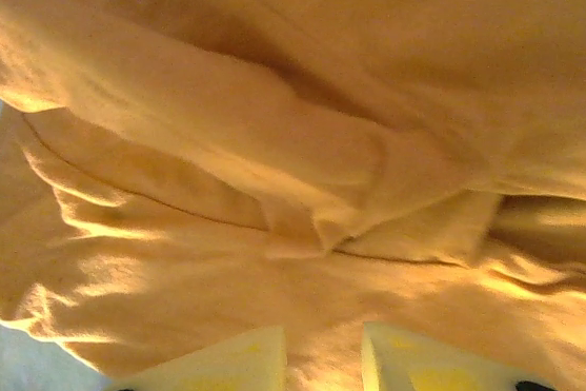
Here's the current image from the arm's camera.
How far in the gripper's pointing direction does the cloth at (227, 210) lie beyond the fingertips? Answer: 6.8 cm.
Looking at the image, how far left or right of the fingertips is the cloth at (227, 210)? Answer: Left by 3.6 cm.
